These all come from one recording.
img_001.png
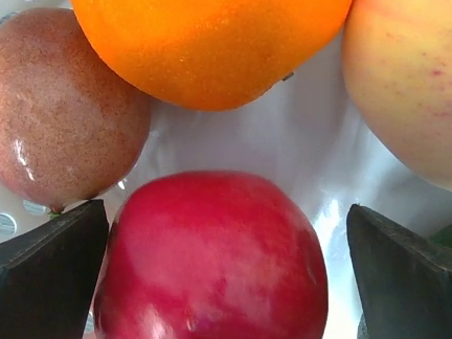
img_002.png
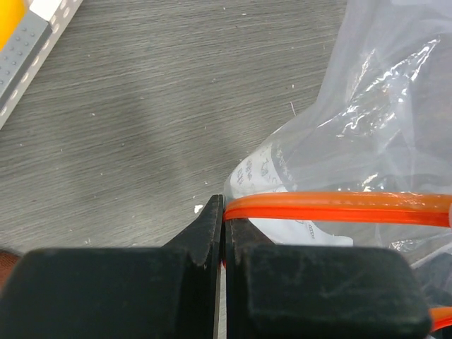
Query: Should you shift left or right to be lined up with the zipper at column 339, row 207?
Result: Easy: right.
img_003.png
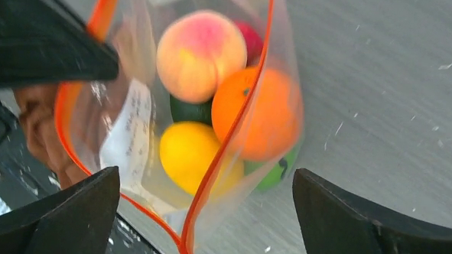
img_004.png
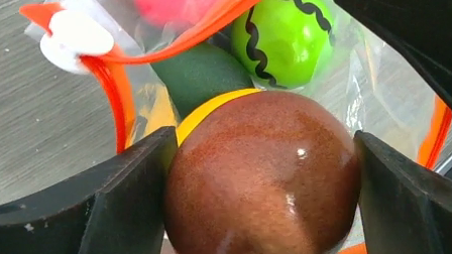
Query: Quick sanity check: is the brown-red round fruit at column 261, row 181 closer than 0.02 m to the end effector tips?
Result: no
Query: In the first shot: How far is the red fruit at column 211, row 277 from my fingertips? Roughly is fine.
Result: Distance is 0.05 m.
